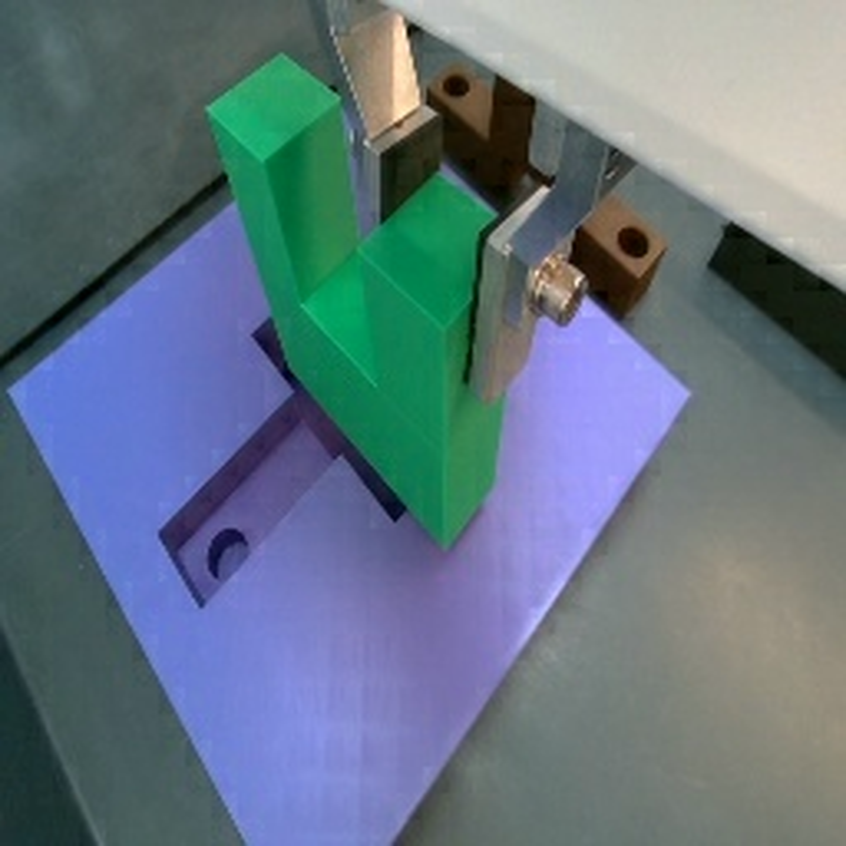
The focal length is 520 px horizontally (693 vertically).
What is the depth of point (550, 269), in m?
0.111
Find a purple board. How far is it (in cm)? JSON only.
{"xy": [328, 685], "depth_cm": 19.5}
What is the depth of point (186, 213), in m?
0.358
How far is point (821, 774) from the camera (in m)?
0.230
